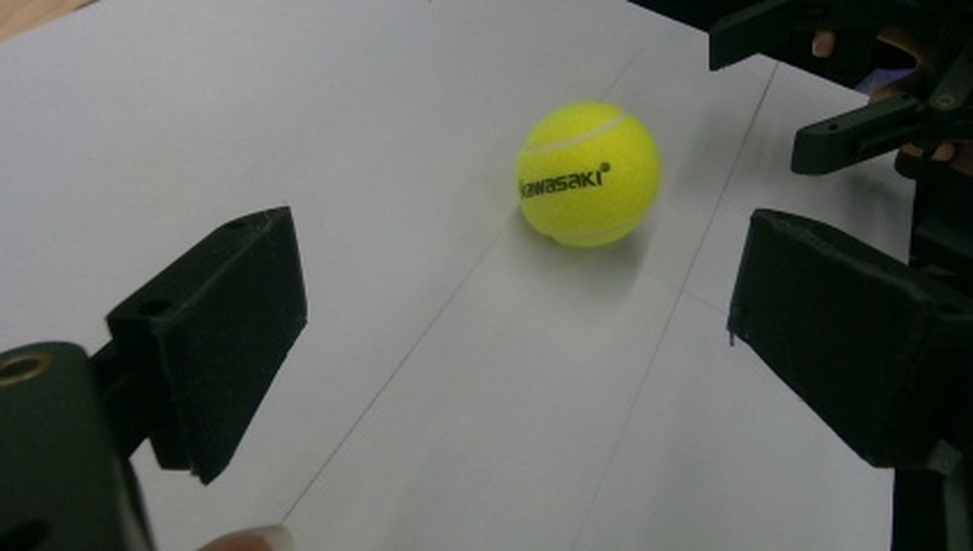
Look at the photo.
Check whether the tennis ball measures more than 10 cm from side to side. Answer in JSON.
Answer: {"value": false}
If I'm looking through this camera, how far away is the tennis ball? I need it in cm. No need to be exact. Answer in JSON.
Answer: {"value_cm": 21}
